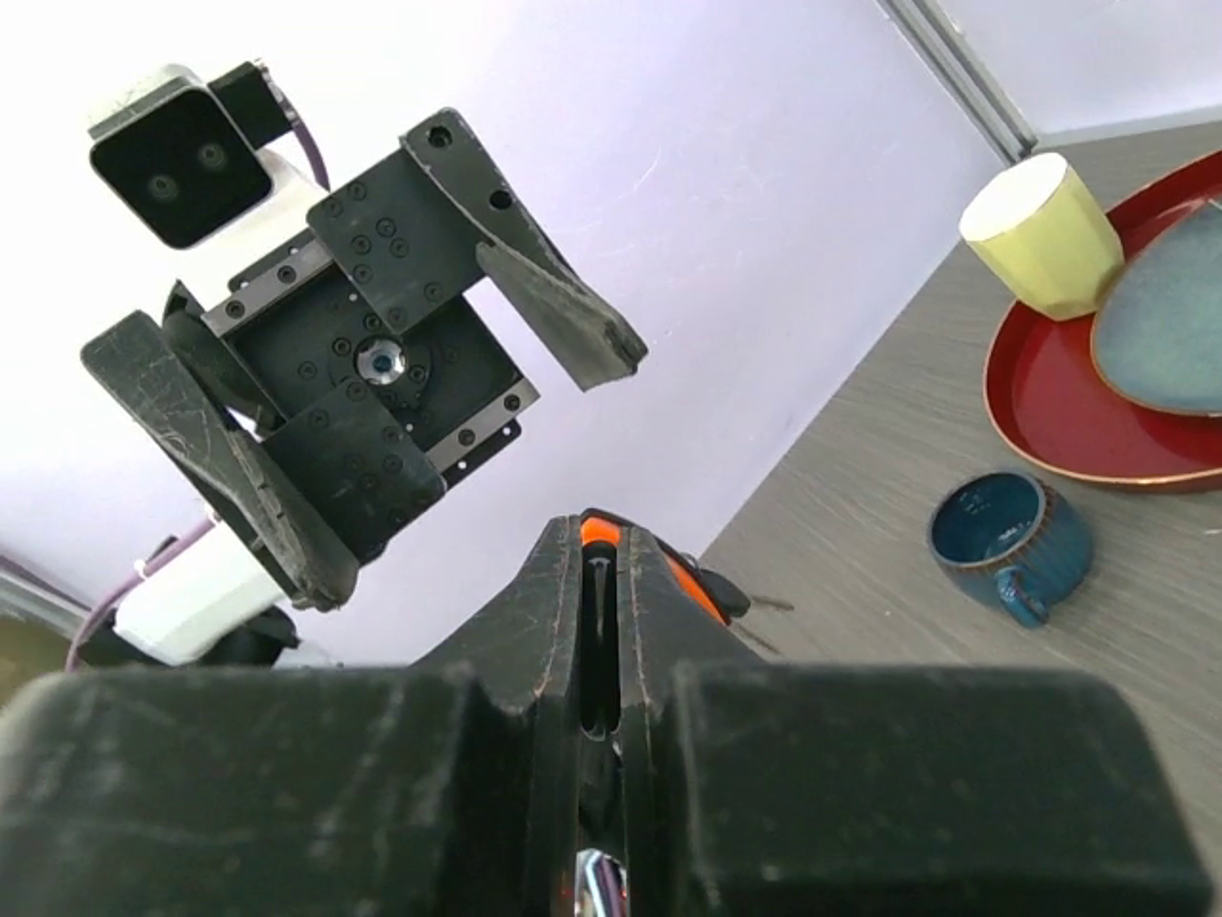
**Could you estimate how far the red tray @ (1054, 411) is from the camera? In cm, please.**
55.3 centimeters

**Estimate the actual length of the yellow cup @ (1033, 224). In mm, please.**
121 millimeters

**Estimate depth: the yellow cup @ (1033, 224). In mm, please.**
527 millimeters

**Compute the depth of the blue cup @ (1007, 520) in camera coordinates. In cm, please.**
50.4 centimeters

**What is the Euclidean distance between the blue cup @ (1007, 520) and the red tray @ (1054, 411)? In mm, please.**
110 millimeters

